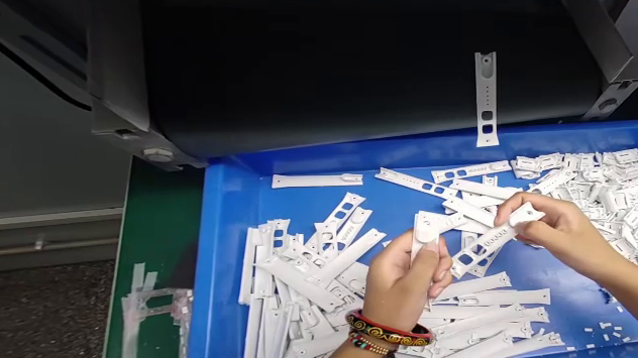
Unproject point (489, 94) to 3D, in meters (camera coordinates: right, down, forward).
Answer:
(0.158, -0.114, 0.315)

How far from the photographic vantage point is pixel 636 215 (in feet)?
0.98

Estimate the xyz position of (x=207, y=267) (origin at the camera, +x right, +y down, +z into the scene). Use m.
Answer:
(-0.101, 0.114, 0.367)

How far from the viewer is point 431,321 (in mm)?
309

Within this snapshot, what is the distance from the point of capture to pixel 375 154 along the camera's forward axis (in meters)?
0.48

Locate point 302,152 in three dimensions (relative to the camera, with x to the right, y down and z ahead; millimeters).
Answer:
(-17, -45, 504)

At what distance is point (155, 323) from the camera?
17.13 inches

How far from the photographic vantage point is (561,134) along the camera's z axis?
0.42 m

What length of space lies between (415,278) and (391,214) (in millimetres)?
211

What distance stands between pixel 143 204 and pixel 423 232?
0.40 m

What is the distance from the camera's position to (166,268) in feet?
1.54

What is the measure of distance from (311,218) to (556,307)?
33.5 cm

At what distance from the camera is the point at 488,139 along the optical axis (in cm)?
33.4

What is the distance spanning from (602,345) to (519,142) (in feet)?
1.20

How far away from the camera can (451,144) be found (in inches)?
18.16

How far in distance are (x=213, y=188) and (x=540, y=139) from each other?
41.0 cm

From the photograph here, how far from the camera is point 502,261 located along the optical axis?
1.217 feet
